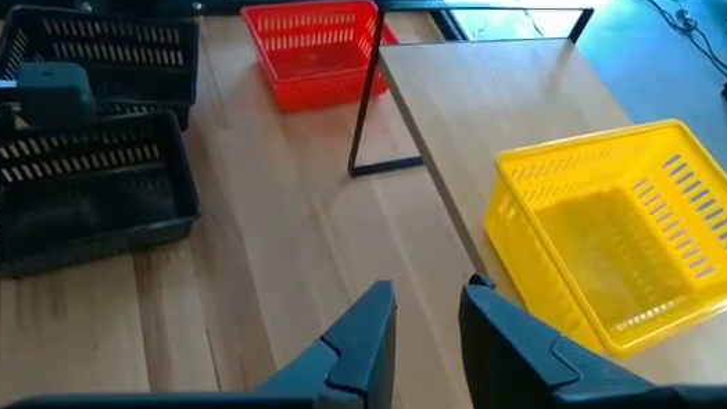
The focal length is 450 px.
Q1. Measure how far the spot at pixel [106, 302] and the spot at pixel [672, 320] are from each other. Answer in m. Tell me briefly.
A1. Estimated: 0.376 metres.

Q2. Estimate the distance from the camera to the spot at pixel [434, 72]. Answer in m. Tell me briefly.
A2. Approximately 0.349 metres.

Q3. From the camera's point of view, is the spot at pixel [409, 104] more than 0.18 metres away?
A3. yes

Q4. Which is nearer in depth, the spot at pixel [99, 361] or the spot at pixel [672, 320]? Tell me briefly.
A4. The spot at pixel [672, 320] is nearer the lens.

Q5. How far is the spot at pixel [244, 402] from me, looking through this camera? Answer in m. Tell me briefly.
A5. Somewhere near 0.034 metres.

